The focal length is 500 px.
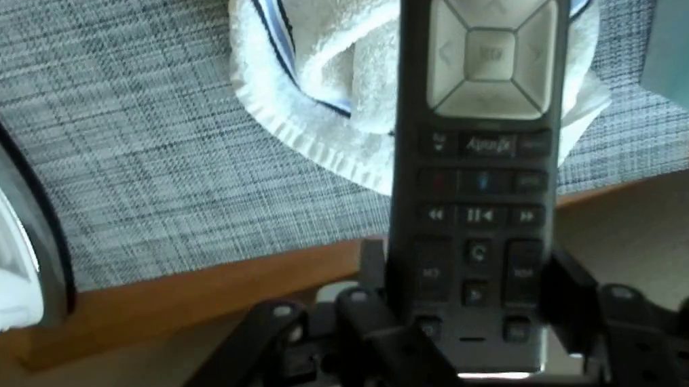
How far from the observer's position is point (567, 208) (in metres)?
0.35

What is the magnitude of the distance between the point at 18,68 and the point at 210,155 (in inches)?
4.64

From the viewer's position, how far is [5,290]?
32.9 cm

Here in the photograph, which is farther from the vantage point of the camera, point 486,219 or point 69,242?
point 69,242

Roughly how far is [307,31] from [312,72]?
0.071 feet

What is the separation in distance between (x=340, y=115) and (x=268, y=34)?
0.07m

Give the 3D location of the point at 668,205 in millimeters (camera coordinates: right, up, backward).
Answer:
(231, -9, -344)

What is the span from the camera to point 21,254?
330 mm

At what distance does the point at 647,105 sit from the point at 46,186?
1.296 ft

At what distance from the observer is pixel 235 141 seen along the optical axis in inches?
12.84

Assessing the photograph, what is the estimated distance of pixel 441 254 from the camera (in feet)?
0.47

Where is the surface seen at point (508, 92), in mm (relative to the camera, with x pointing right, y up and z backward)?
(45, 28, -135)

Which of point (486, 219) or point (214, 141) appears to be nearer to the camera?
point (486, 219)

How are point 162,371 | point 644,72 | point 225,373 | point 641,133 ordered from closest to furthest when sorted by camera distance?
1. point 225,373
2. point 644,72
3. point 641,133
4. point 162,371

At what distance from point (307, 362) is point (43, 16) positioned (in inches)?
10.84

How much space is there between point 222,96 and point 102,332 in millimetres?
234

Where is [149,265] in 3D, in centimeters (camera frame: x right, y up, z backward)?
(-14.4, -5.4, -37.7)

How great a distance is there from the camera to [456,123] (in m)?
0.14

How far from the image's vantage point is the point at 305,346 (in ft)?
0.38

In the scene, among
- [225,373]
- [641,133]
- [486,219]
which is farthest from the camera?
[641,133]

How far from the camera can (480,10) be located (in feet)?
0.43

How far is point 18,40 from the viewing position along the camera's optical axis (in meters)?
0.30

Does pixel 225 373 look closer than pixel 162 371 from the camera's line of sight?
Yes
